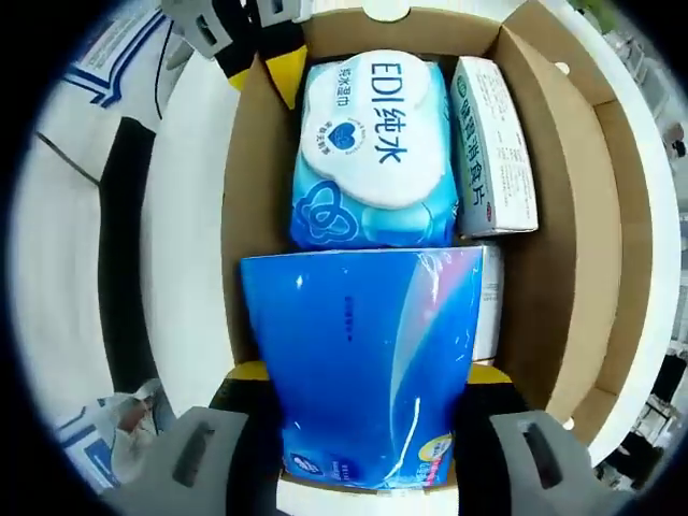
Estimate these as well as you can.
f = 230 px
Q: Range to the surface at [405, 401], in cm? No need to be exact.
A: 7
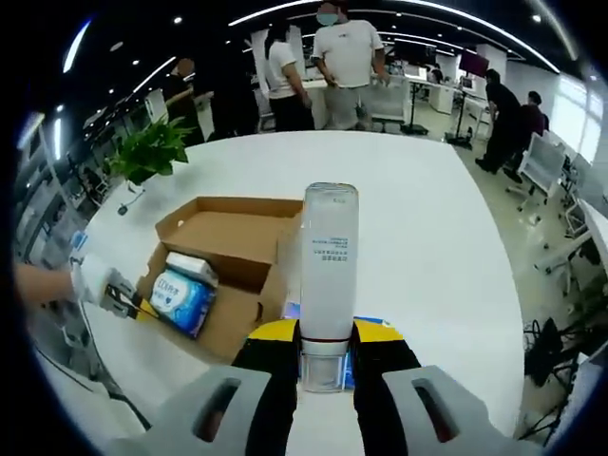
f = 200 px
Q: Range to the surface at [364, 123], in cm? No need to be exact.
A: 195
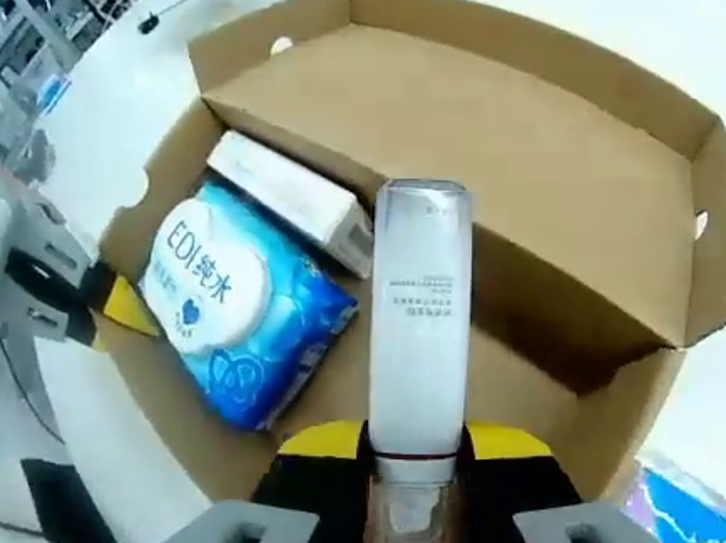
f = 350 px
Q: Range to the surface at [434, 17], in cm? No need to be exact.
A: 21
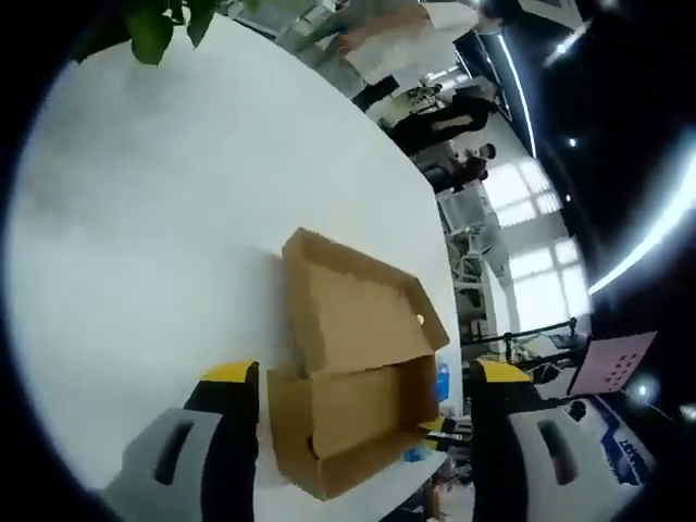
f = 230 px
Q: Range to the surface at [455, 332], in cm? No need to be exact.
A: 79
